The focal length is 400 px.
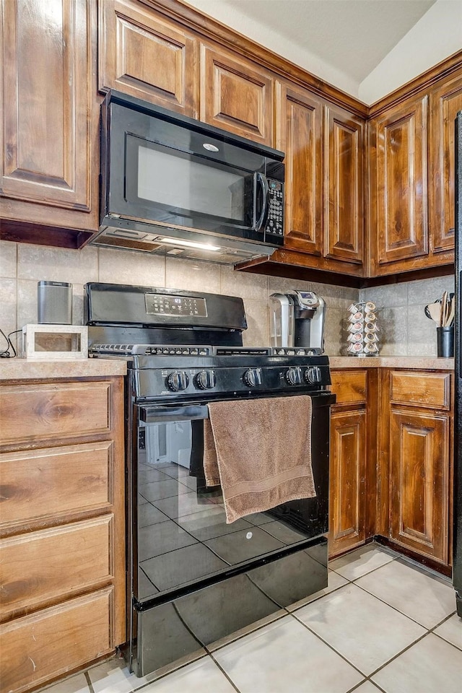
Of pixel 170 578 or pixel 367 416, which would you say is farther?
pixel 367 416

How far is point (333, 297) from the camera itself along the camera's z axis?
2.50 meters

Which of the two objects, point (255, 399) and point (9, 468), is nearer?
point (9, 468)

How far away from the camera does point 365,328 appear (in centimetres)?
224

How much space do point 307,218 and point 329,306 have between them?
2.18 ft

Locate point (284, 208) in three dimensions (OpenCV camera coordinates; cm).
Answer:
(25, -65, 187)

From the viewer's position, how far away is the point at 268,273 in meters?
2.22

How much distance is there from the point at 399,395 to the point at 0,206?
1.78 meters

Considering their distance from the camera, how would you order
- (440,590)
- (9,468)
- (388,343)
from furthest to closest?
1. (388,343)
2. (440,590)
3. (9,468)

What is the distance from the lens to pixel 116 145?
4.64 ft

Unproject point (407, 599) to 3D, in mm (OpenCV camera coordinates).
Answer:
(691, 990, 1552)

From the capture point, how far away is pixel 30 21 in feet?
4.37

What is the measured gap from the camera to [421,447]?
1.77 m

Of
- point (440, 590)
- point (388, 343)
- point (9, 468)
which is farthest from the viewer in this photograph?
point (388, 343)

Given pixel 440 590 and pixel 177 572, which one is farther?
pixel 440 590

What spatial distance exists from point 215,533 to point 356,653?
23.1 inches

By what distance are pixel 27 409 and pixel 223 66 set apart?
1.61 metres

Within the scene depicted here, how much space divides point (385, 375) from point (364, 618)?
101 centimetres

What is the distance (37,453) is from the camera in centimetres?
108

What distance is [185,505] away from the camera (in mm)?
1233

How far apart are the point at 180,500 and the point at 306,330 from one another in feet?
3.75

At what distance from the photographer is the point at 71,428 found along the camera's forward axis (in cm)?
112

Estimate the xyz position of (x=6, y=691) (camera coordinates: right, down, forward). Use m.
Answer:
(-0.59, 0.91, 1.05)
